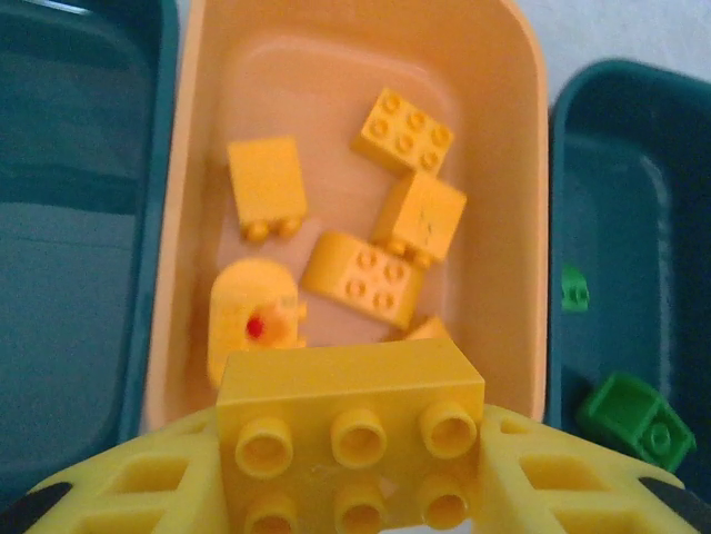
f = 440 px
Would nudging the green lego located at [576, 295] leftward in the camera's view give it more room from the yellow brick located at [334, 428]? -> no
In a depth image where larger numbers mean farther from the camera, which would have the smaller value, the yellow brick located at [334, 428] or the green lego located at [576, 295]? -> the yellow brick
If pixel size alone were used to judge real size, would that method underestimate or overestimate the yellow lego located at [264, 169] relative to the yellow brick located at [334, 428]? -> underestimate
